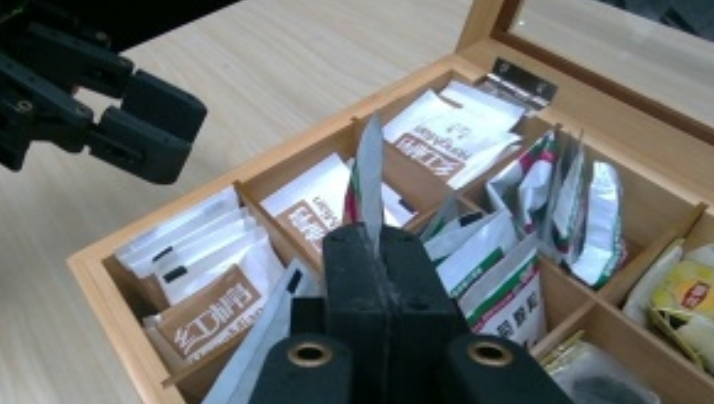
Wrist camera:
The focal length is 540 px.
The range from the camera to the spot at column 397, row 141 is 0.280 m.
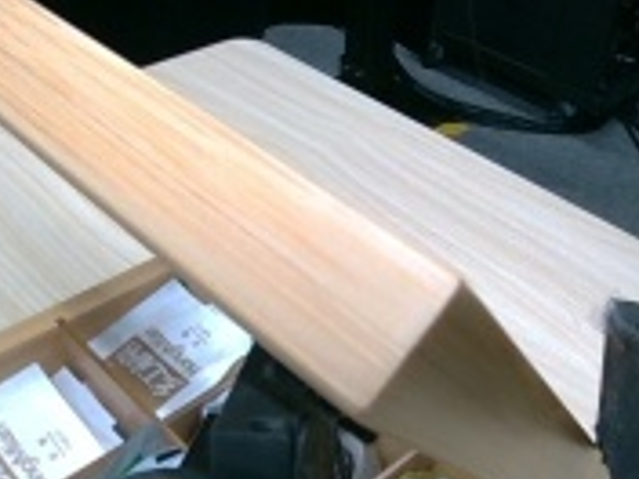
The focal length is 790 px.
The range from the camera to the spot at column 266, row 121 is 0.595 m.
